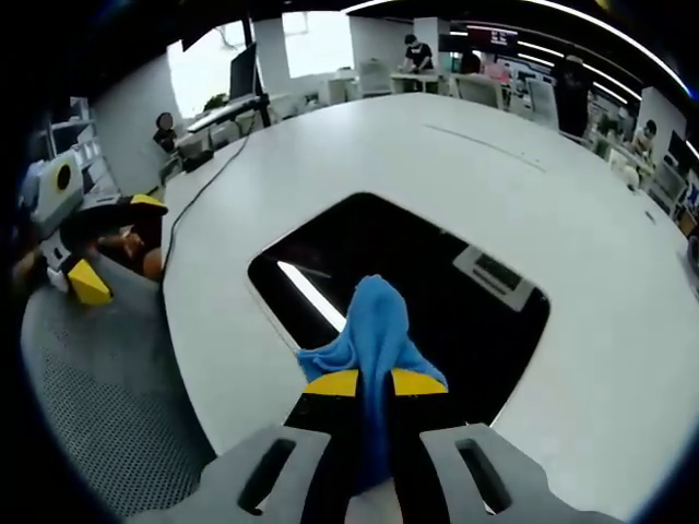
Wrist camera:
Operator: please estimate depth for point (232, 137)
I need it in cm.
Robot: 253.8
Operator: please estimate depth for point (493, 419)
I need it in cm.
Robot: 9.4
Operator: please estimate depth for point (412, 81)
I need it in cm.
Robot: 276.5
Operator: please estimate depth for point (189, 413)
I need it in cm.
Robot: 10.6
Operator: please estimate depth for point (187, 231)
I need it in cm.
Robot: 25.0
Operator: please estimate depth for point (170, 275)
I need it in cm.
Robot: 19.9
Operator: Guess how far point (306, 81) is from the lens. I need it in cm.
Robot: 342.1
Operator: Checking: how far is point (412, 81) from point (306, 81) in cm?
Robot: 216.9
